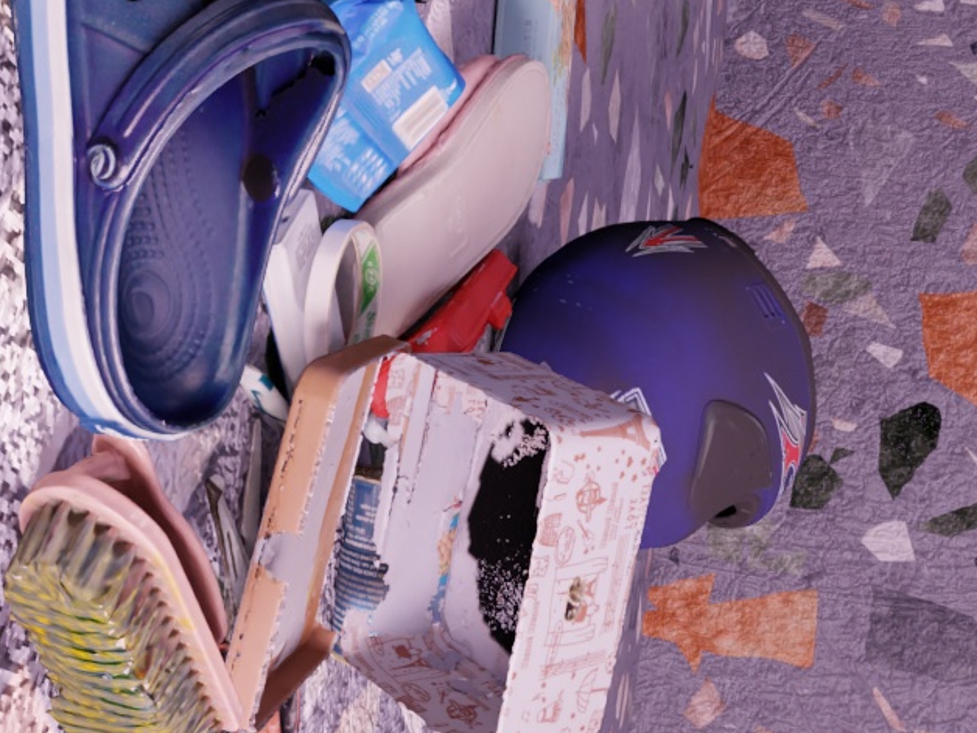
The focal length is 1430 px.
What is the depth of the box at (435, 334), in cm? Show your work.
Endpoints: (516, 274), (359, 458)
Actual size ≈ 15.2 cm
Size in pixels = √((516 - 359)² + (458 - 274)²) = 242 px
Distance = focal length × actual size / size in pixels = 1430 × 15.2 / 242 = 89.8 cm
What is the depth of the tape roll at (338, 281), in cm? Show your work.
Endpoints: (341, 218), (323, 356)
Actual size ≈ 7.2 cm
Size in pixels = √((341 - 323)² + (356 - 218)²) = 139 px
Distance = focal length × actual size / size in pixels = 1430 × 7.2 / 139 = 74.1 cm
